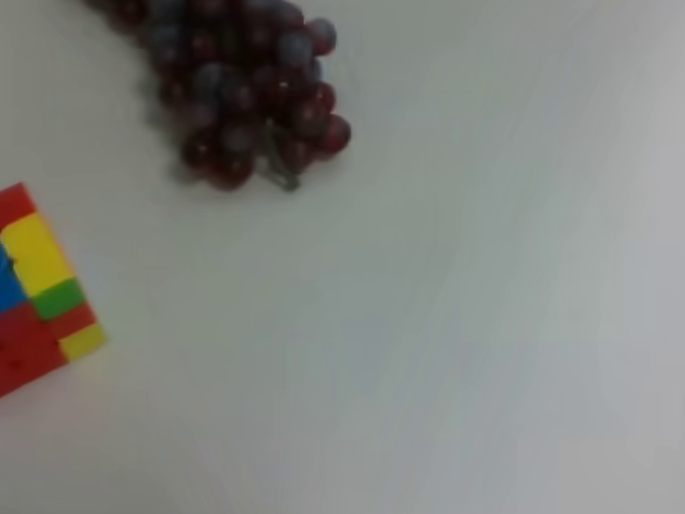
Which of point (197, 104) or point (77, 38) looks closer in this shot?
point (197, 104)

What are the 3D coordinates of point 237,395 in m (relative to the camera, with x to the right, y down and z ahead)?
(-0.044, 0.058, 0.394)

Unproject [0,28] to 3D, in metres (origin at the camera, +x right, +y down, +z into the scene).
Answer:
(-0.184, -0.124, 0.514)

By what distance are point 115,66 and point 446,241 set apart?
0.202 metres

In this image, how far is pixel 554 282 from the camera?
41.5 centimetres

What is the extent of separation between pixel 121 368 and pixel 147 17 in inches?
7.42

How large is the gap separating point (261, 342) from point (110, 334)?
66mm

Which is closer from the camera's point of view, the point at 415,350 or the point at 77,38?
the point at 415,350

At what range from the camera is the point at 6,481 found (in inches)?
14.97

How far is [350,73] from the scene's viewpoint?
19.13 inches

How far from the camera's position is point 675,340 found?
39.8 cm

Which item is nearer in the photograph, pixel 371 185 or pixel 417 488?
pixel 417 488

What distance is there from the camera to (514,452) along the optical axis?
376 millimetres

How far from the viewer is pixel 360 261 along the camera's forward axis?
0.426 m

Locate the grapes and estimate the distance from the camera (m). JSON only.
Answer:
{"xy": [203, 51], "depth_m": 0.437}

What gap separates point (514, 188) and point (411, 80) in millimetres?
84

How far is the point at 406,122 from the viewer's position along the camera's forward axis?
467 millimetres

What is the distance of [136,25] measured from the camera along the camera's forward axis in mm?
495
